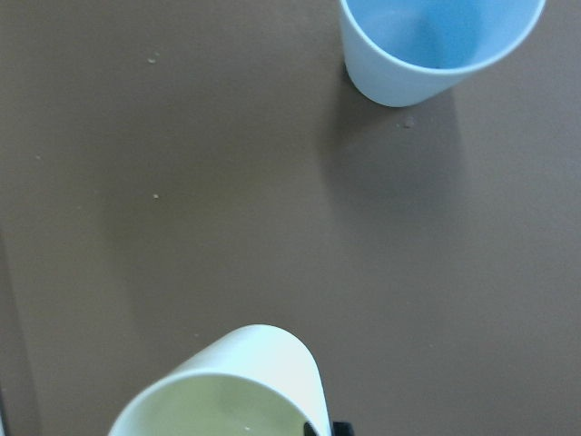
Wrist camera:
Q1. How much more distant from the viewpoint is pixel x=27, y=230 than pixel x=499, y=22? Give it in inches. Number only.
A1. 2.7

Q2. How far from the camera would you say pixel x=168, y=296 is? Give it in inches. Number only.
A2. 9.4

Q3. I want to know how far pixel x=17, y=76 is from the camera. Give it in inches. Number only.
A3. 9.6

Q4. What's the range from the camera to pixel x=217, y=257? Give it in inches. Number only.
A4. 9.3

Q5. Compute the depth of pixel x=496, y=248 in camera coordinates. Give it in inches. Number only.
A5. 9.0

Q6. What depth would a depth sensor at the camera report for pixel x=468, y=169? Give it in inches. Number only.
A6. 9.1

